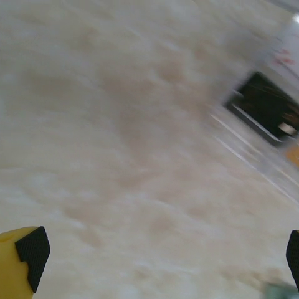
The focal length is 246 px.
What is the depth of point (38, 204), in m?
0.23
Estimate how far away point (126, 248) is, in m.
0.25
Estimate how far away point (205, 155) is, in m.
0.30
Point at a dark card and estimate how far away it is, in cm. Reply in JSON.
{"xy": [269, 109], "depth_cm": 27.3}
